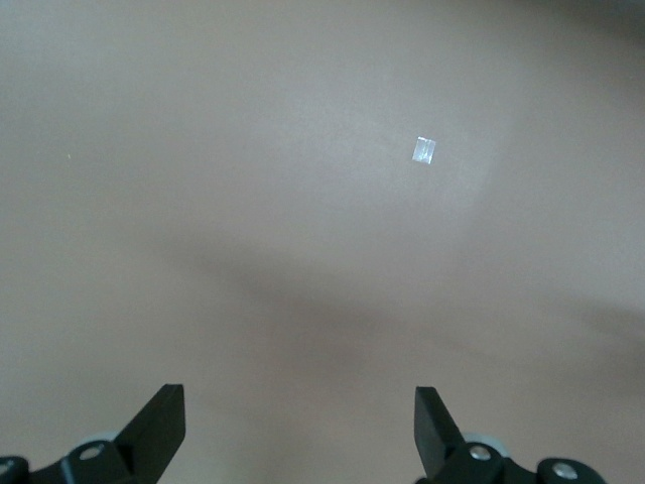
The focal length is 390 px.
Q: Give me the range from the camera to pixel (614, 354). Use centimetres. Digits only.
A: 54.2
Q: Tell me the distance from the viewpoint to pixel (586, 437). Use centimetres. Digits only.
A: 55.7
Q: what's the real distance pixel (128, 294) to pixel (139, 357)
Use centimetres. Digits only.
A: 9.4
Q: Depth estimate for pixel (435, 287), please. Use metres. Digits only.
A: 0.537
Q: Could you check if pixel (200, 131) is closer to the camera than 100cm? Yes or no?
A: Yes.
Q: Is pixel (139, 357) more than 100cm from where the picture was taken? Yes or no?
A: No.
